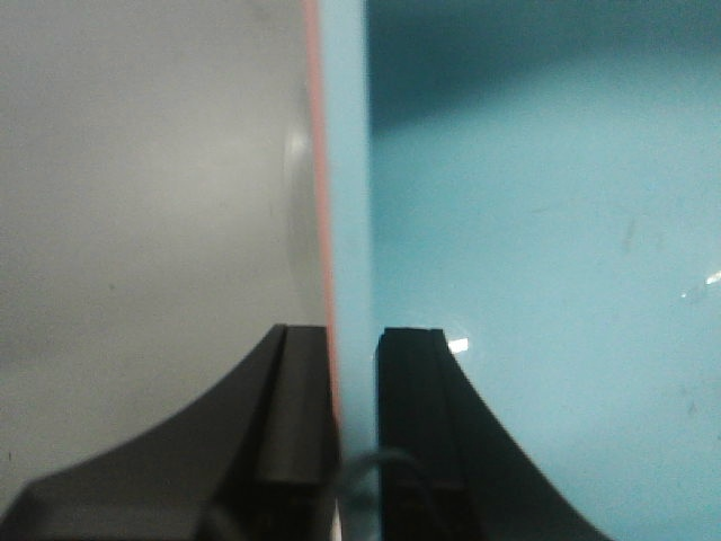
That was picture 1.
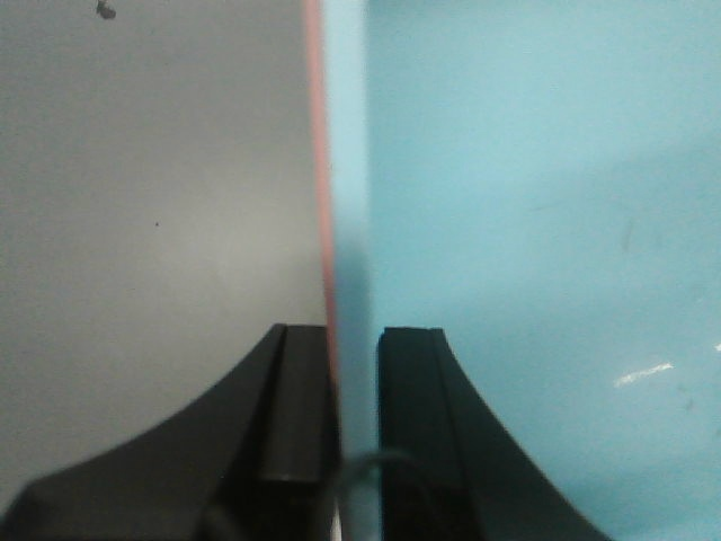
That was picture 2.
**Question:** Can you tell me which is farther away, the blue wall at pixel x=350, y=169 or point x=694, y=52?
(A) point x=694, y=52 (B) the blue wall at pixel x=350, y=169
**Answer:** A

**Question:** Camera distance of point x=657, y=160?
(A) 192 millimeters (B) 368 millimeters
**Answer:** A

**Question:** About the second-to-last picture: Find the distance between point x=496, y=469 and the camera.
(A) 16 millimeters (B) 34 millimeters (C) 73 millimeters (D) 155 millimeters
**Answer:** C

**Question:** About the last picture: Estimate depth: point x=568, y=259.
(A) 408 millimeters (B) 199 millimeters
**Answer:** B

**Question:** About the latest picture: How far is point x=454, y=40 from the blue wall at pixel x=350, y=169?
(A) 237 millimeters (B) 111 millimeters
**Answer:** B

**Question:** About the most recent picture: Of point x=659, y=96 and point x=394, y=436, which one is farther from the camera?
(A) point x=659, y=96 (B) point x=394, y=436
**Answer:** A

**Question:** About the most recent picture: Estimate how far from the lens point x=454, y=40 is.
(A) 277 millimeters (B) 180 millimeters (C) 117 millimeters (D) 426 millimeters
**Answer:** B

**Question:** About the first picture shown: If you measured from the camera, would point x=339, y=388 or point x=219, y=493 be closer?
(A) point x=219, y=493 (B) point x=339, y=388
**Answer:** A

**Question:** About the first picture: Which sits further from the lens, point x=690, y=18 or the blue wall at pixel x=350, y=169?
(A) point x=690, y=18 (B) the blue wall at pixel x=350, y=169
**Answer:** A

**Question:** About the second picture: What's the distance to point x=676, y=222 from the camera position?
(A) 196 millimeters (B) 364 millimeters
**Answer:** A

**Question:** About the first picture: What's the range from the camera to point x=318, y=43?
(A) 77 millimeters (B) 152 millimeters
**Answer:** A

